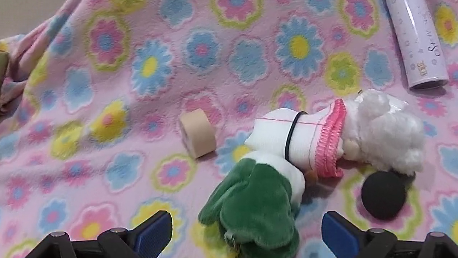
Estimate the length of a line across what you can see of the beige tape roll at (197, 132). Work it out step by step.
Actual span ≈ 4.8 cm
Edges: (192, 111), (204, 155)
Span in the image = √((204 − 192)² + (155 − 111)²) = 46 px
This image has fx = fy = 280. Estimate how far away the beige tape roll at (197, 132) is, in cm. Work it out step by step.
Depth = focal length × actual span ÷ span in the image = 280 × 4.8 ÷ 46 = 29.2 cm
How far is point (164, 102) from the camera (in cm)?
32.8
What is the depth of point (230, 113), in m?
0.335
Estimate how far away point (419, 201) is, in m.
0.200
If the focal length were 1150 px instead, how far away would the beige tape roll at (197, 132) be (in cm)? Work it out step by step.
Depth = focal length × actual span ÷ span in the image = 1150 × 4.8 ÷ 46 = 120.0 cm
